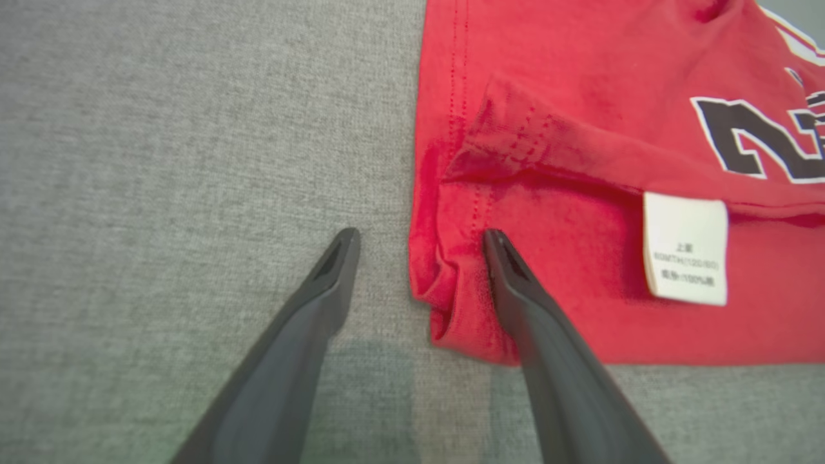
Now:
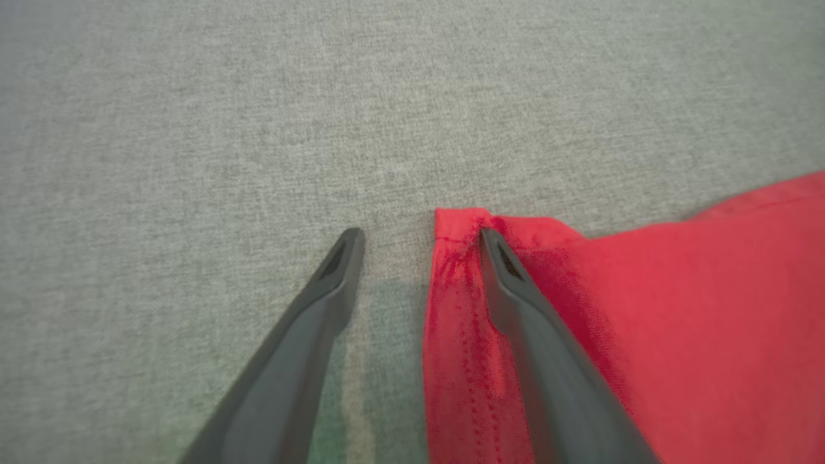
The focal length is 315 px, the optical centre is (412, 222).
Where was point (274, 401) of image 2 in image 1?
on the gripper
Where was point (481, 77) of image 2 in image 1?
out of view
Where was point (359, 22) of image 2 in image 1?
out of view
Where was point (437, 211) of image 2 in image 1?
moved
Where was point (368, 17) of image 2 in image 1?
out of view
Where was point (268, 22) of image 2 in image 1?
out of view
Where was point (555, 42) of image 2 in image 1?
out of view
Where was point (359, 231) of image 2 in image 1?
moved
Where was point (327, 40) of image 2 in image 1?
out of view
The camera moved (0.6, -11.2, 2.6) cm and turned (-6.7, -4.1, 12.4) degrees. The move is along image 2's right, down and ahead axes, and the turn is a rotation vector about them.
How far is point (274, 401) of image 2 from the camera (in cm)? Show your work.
In image 1: it moves with the camera, so can't triangulate
Depth by eye ≈ 5.8 cm
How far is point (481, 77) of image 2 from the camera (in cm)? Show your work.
In image 1: out of view, so can't triangulate
Depth by eye ≈ 11.9 cm
